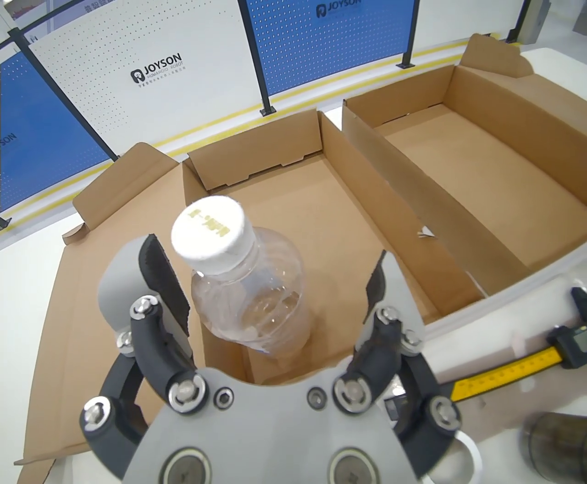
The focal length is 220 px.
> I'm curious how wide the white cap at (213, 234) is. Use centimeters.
The white cap at (213, 234): about 3.2 cm.
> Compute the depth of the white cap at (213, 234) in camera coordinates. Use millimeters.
79 mm, roughly.
